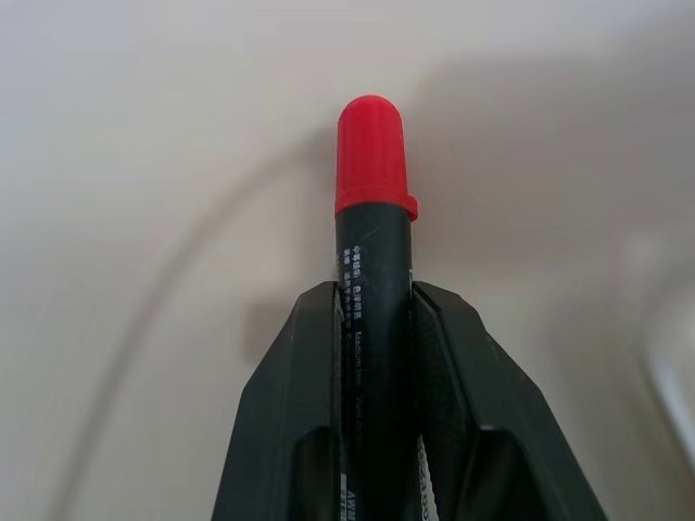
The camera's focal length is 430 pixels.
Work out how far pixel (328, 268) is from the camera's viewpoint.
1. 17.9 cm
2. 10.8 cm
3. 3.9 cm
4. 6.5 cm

2

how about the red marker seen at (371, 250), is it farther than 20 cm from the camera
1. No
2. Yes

1

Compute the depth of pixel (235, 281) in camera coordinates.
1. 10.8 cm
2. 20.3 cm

1

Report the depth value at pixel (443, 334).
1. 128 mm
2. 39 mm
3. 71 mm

3

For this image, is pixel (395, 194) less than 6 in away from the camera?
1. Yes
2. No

1

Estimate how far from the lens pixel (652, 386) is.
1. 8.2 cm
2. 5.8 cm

1

